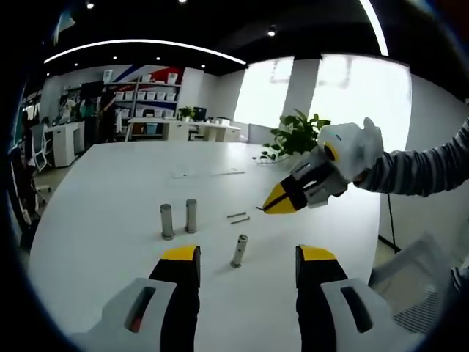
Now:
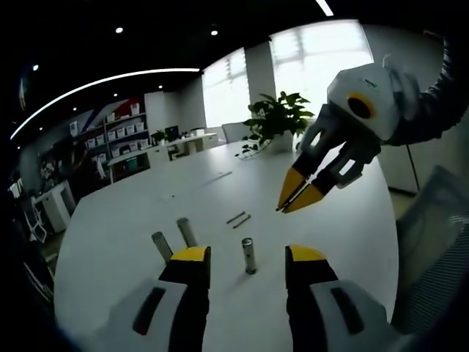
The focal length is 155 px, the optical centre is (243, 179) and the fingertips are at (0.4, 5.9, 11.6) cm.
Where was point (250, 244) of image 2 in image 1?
[245, 241]
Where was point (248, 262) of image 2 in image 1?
[236, 256]
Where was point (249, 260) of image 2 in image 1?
[237, 255]
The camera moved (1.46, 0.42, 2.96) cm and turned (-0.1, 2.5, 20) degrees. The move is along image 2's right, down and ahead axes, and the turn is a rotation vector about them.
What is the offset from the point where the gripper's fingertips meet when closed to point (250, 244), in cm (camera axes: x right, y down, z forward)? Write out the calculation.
In image 1: (245, 241)
Lens distortion: small
Corrected for the turn = (245, 241) rotated by (0.1, -2.5, -20) degrees = (259, 237)
Shift in x = 259 - 250 = 9 px, too small to triangulate
Depth by eye: about 17.5 cm
Right of the camera: about 0.8 cm
Down from the camera: about 7.8 cm
Offset = (right, down, depth) - fingertips = (0.8, 7.8, 17.5) - (0.4, 5.9, 11.6) = (0.4, 1.9, 5.9) cm
Between the fingers? no
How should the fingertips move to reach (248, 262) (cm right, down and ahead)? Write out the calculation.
In image 1: (236, 256)
Lens distortion: small
Corrected for the turn = (236, 256) rotated by (0.1, -2.5, -20) degrees = (256, 255)
Shift in x = 256 - 248 = 8 px, too small to triangulate
Depth by eye: about 18.5 cm
Right of the camera: about 0.7 cm
Down from the camera: about 11.0 cm
Offset = (right, down, depth) - fingertips = (0.7, 11.0, 18.5) - (0.4, 5.9, 11.6) = (0.3, 5.1, 6.9) cm
Between the fingers? no
